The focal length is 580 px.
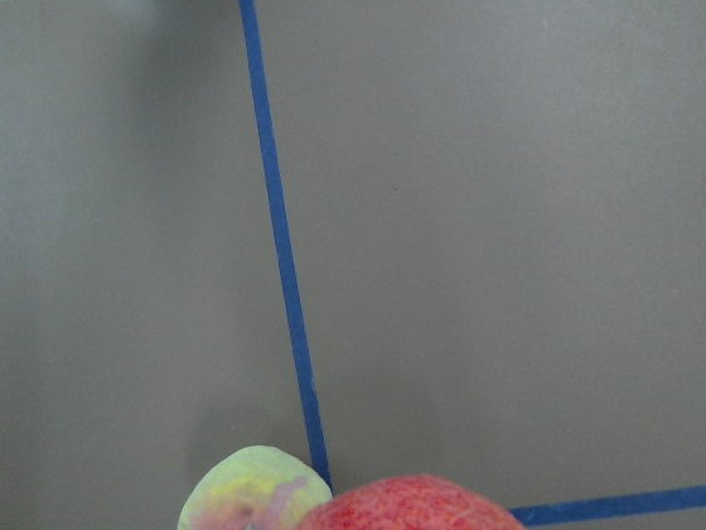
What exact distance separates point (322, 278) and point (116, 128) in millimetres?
182

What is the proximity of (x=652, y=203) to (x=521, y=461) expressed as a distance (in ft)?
0.503

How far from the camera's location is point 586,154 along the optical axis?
12.46 inches

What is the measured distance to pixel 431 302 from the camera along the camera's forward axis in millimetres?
330

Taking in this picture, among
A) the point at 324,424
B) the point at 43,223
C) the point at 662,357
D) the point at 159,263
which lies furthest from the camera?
the point at 43,223

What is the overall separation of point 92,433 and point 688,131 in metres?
0.396

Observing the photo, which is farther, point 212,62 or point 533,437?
point 212,62

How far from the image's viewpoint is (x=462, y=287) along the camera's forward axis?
327 millimetres

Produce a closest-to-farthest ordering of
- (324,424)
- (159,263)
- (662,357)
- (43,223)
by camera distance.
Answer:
(662,357), (324,424), (159,263), (43,223)

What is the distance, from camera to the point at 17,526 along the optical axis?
0.386 meters

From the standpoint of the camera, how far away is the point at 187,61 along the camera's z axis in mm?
389

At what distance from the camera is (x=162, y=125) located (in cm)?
38.9

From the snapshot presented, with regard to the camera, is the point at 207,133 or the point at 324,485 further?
the point at 207,133

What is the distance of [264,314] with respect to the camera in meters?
0.355

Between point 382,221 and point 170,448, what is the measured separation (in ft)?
0.628

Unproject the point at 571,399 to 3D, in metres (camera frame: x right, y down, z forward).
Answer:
(0.115, 0.071, 0.306)

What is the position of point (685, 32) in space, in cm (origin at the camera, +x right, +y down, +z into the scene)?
(18.0, -12.6, 30.9)

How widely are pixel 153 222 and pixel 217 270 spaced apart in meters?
0.058

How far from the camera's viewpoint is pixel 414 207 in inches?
13.32

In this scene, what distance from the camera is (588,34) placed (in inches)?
12.70

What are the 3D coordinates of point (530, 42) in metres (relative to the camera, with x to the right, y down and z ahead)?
(0.102, -0.128, 0.331)

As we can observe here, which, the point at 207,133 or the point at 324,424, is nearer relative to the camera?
the point at 324,424

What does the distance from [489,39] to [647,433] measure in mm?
232
